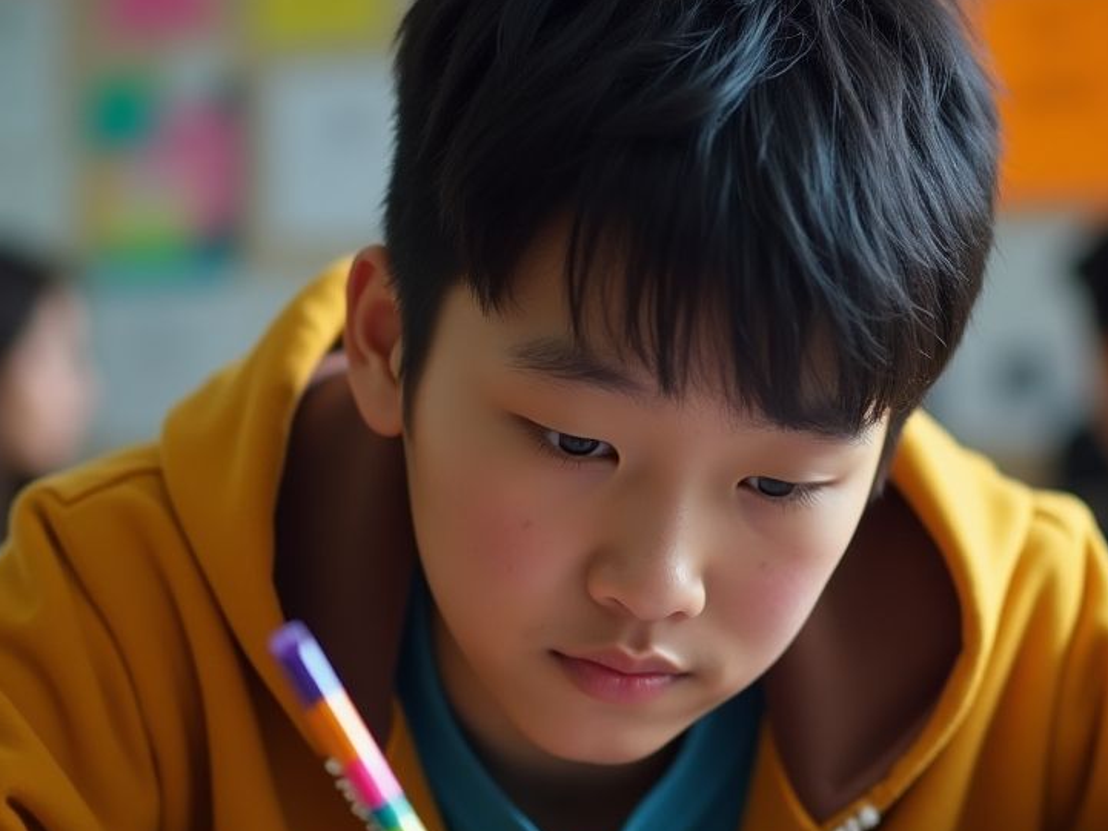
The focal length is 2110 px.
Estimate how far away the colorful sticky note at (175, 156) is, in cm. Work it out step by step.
Opposite edges: (161, 70), (163, 269)
Actual size ≈ 32.8 cm
Size in the image = sqrt((163 - 161)^2 + (269 - 70)^2) = 199 px
Distance from the camera = focal length * actual size / size in the image = 2110 * 32.8 / 199 = 347.8 cm
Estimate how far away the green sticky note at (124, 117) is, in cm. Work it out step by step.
Opposite edges: (120, 74), (120, 149)
Actual size ≈ 12.6 cm
Size in the image = 149 - 74 = 75 px
Distance from the camera = focal length * actual size / size in the image = 2110 * 12.6 / 75 = 354.5 cm
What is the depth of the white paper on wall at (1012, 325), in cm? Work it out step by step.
Opposite edges: (1080, 219), (987, 455)
Actual size ≈ 36.8 cm
Size in the image = sqrt((1080 - 987)^2 + (455 - 219)^2) = 254 px
Distance from the camera = focal length * actual size / size in the image = 2110 * 36.8 / 254 = 305.7 cm
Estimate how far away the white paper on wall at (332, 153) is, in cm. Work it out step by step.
Opposite edges: (323, 57), (323, 251)
Actual size ≈ 31.5 cm
Size in the image = 251 - 57 = 194 px
Distance from the camera = focal length * actual size / size in the image = 2110 * 31.5 / 194 = 342.6 cm
